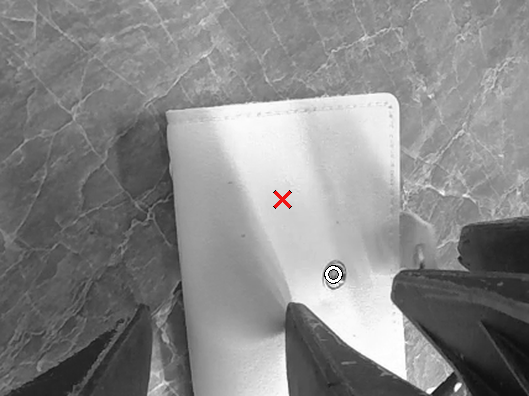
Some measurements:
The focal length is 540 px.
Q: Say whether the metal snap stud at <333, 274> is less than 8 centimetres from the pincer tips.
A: Yes
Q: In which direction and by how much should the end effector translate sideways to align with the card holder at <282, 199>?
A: Seen from the wrist camera, the card holder at <282, 199> is offset from the fingertips by 1.9 centimetres right.
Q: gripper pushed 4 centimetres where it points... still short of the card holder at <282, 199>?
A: No
